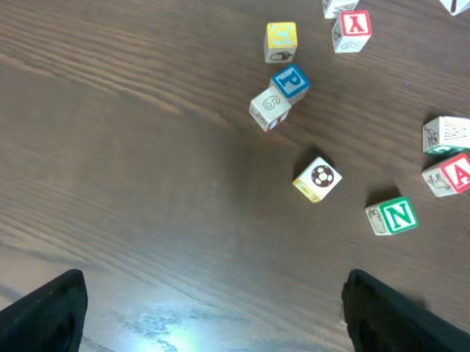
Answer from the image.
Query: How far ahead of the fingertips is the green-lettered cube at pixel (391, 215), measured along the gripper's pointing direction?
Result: 17.7 cm
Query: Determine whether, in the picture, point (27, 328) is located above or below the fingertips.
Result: below
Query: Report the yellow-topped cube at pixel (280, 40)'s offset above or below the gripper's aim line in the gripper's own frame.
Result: 5.4 cm up
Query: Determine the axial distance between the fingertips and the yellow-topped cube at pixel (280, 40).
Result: 29.2 cm
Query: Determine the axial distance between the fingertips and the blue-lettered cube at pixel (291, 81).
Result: 26.3 cm
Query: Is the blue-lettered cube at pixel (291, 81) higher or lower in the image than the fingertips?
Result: higher
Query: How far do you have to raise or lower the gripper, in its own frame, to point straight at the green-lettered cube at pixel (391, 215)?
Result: 8.9 cm down
